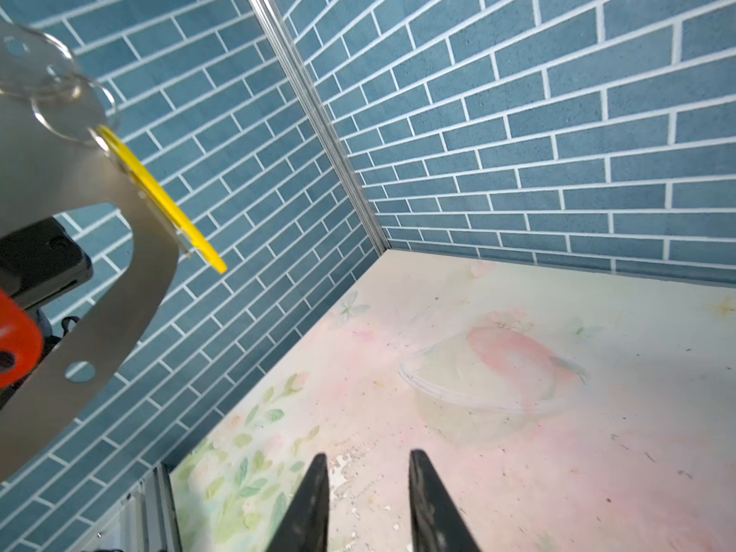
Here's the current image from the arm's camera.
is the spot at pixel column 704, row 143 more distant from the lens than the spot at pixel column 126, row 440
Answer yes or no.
No.
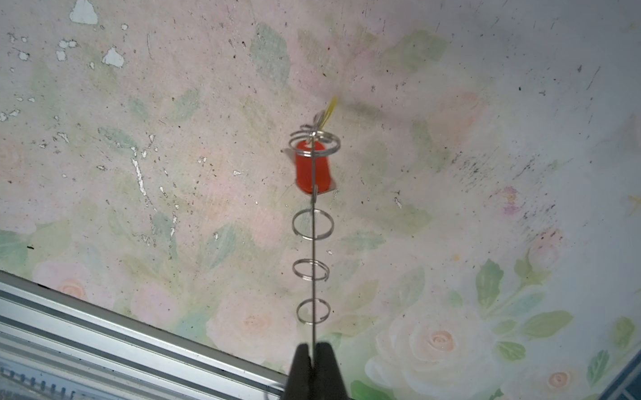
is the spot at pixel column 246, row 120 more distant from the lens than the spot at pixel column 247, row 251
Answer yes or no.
No.
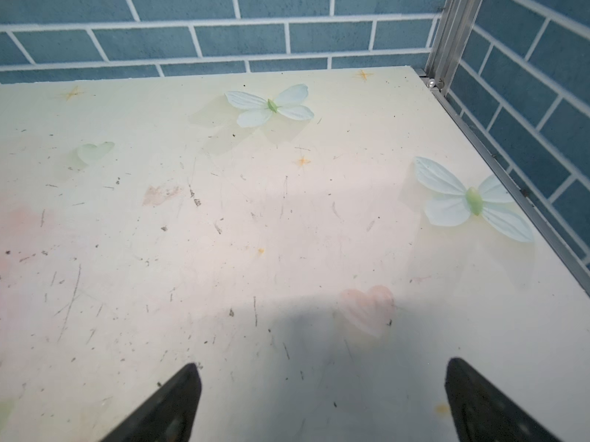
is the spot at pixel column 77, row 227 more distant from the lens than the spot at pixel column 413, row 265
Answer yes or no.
Yes.
